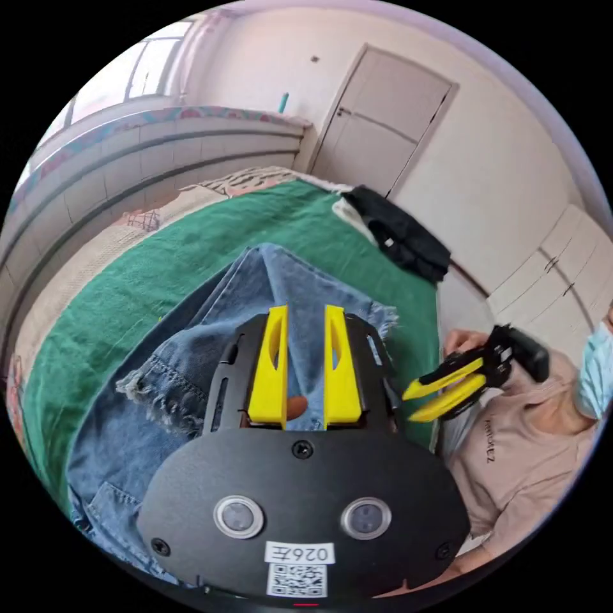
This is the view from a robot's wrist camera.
How far do you reckon the surface at (x=426, y=246) is from the surface at (x=177, y=202)?
About 36 inches.
Straight-line distance, the surface at (x=440, y=191) to the surface at (x=267, y=440)?
About 104 inches.
Which of the surface at (x=426, y=246) and the surface at (x=223, y=259) is at the front, depth-wise?
The surface at (x=223, y=259).
In this picture, how far from the camera is the surface at (x=267, y=440)?
About 2 inches.
In terms of distance from the camera, does the surface at (x=177, y=202) exceed the surface at (x=440, y=191)? Write 1 for yes and 0 for no.
0
how far the surface at (x=455, y=209) from the surface at (x=223, y=259)
About 104 inches.
